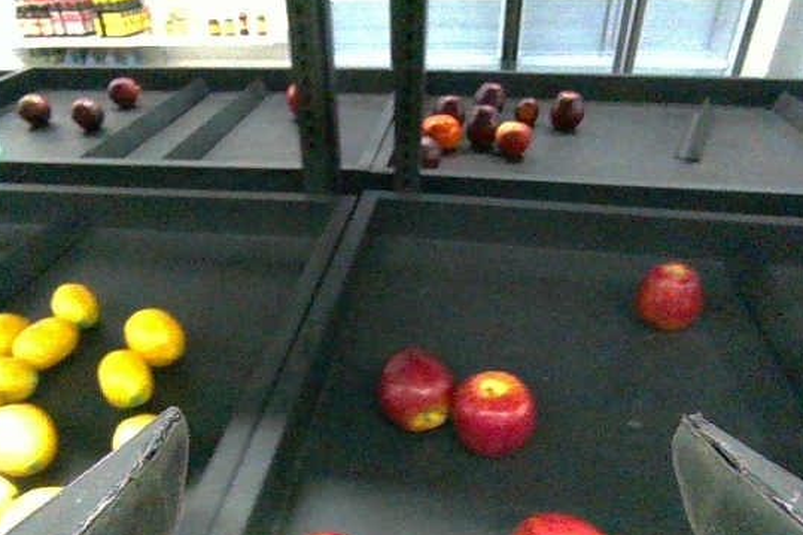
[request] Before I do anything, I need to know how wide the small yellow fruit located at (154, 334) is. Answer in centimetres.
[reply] 5.5 cm
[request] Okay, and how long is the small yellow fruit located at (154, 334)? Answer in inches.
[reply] 3.1 in
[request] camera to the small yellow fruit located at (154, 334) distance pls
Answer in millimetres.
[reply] 711 mm
